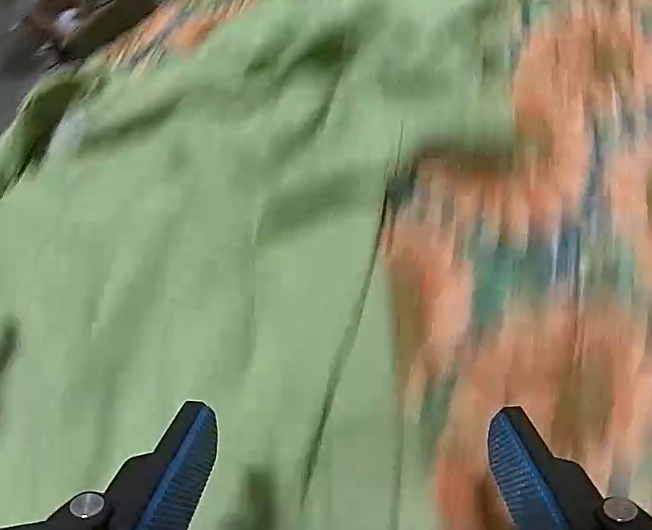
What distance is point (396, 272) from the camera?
0.615 ft

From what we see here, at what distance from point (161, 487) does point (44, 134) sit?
0.991 feet

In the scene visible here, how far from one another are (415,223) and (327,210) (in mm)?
38

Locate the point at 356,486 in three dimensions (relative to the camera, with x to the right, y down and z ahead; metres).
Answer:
(0.010, 0.075, 0.153)

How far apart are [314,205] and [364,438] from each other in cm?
10.0

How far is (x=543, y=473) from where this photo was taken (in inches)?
3.38

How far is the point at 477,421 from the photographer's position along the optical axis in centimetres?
15.6

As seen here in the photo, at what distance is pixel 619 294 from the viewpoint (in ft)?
0.516

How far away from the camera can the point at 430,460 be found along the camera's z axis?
15.3 cm

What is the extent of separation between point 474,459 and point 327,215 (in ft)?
0.373

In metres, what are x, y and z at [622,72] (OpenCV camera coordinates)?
(0.147, -0.098, 0.195)

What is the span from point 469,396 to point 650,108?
0.160 metres

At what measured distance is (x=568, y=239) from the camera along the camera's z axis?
17.4cm

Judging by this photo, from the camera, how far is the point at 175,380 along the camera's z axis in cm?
18.3

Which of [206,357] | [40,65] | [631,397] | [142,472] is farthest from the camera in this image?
[40,65]

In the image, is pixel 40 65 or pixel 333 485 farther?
pixel 40 65

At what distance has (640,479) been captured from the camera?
0.127 meters

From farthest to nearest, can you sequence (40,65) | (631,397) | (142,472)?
1. (40,65)
2. (631,397)
3. (142,472)

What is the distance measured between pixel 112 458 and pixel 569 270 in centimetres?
19.6

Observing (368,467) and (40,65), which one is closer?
(368,467)

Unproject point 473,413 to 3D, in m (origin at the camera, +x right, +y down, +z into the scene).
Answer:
(0.051, 0.052, 0.158)

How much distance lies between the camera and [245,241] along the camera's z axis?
20.8cm
